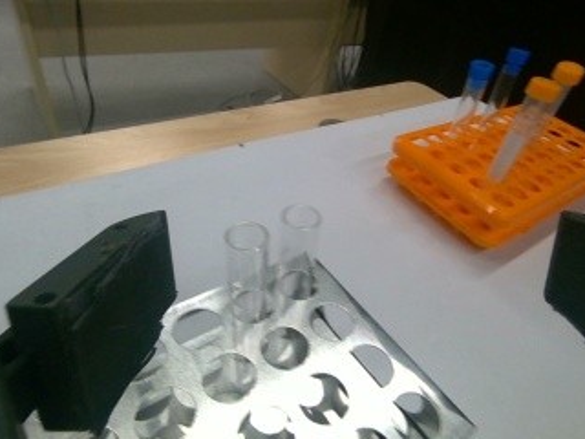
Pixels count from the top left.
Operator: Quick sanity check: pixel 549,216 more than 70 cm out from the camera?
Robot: No.
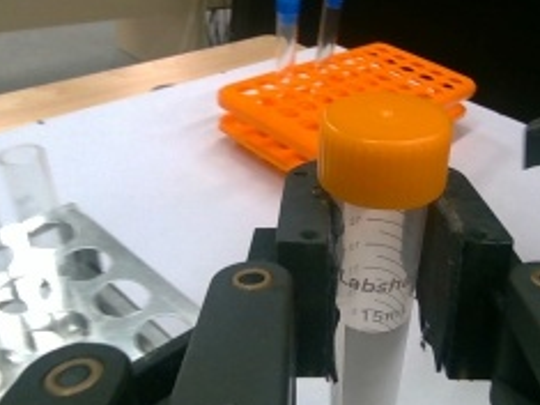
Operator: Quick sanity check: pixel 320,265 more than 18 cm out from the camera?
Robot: No.
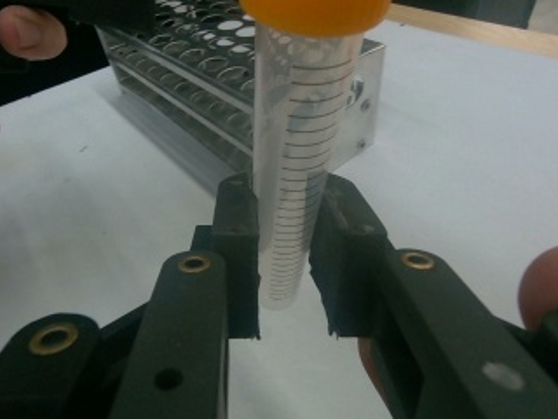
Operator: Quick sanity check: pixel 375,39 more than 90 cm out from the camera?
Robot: No.
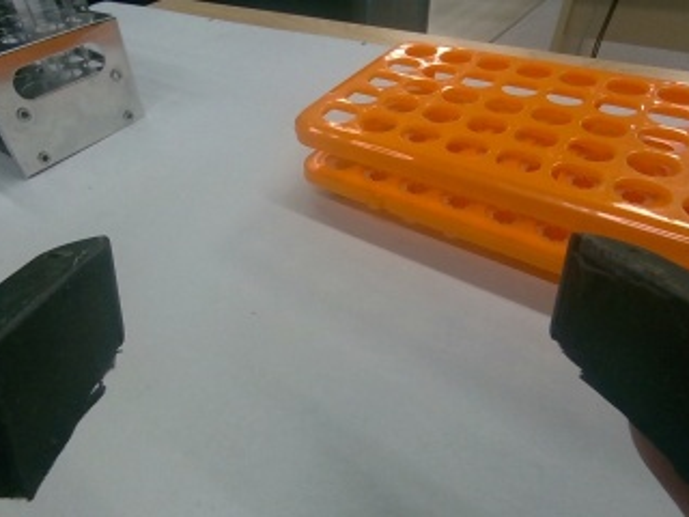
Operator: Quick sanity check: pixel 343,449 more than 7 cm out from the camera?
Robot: Yes.
